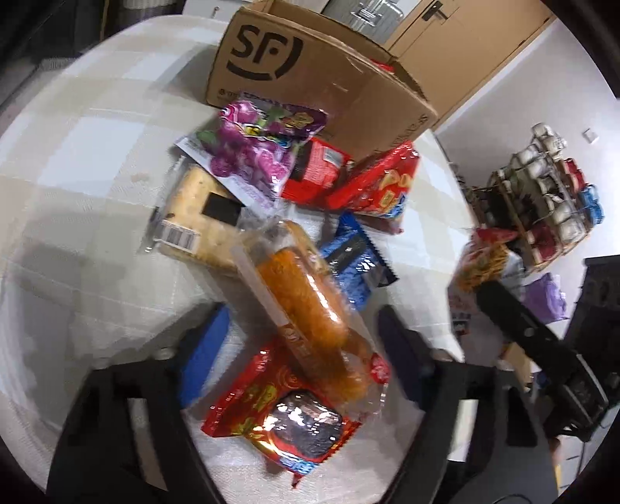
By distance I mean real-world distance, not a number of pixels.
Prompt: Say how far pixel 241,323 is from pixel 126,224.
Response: approx. 10 centimetres

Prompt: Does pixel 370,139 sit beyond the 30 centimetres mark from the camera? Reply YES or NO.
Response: NO

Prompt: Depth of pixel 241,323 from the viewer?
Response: approx. 13 centimetres

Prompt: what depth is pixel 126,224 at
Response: approx. 12 centimetres

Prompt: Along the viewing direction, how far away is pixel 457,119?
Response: approx. 185 centimetres

